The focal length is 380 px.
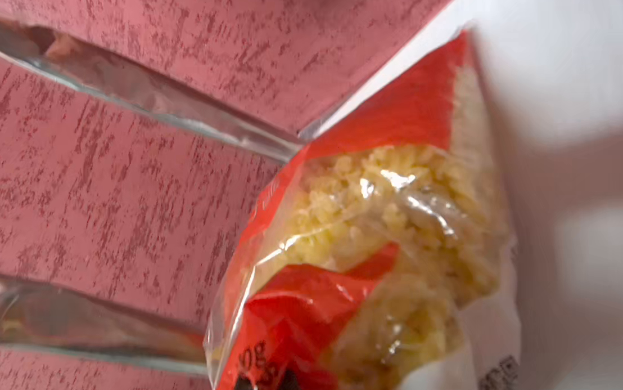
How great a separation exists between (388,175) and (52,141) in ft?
1.793

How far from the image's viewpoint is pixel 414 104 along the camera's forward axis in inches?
6.45

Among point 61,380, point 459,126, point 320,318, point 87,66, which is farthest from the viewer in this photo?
point 61,380

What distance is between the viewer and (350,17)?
0.369 m

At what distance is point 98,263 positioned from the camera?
507 mm

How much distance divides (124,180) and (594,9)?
0.554 metres

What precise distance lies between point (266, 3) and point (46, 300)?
0.311 metres

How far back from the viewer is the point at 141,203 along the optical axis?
0.550m

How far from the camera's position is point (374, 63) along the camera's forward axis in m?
0.432

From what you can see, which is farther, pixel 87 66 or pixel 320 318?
pixel 87 66

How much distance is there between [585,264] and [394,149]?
0.063m

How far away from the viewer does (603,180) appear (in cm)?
12.5

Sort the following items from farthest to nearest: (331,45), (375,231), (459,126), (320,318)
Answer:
(331,45), (459,126), (375,231), (320,318)

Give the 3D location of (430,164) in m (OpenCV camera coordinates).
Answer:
(0.040, -0.010, 0.140)

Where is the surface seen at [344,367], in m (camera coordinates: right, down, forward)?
(0.007, 0.040, 0.098)

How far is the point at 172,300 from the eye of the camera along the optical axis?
1.800ft

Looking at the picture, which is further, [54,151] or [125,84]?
[54,151]

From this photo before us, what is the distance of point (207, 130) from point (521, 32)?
0.696ft

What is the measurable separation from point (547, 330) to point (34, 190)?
1.907 feet

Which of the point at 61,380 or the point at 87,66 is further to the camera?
the point at 61,380

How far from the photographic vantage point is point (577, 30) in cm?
14.6

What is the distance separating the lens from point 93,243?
50.8 cm

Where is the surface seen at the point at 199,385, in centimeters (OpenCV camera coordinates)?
(-16.6, 25.9, 54.8)
